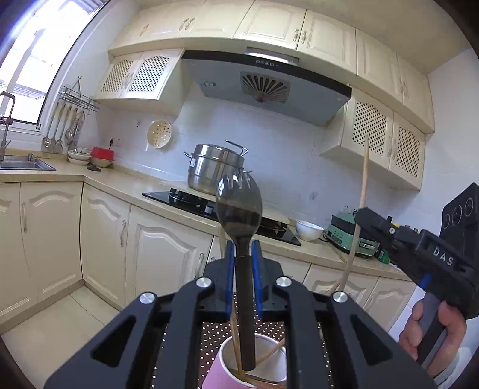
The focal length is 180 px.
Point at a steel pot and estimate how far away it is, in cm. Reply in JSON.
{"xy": [210, 161], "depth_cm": 86.8}
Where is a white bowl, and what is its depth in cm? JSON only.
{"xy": [308, 231], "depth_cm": 83.0}
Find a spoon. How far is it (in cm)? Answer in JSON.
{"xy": [238, 195], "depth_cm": 12.6}
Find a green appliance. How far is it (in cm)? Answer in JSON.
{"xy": [340, 232], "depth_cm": 87.1}
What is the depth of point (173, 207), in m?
0.748
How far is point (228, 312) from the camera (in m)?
0.064
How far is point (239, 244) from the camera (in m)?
0.118
